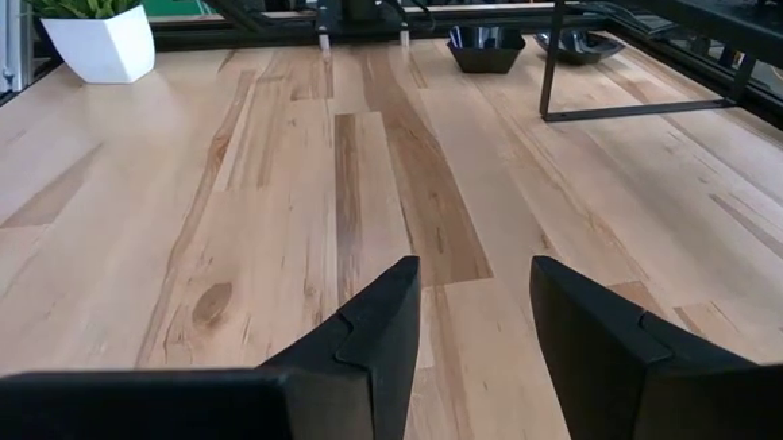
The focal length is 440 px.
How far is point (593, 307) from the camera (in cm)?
7.7
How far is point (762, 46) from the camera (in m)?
0.19
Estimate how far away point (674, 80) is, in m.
0.51
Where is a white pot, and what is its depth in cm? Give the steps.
Pixel: (105, 49)
Edge pixels: (96, 18), (105, 83)
Apparent size = √((105 − 96)² + (83 − 18)²) = 66 px
Physical size ≈ 6.9 cm
Depth = focal length × physical size ÷ apparent size = 440 × 6.9 ÷ 66 = 46.0 cm
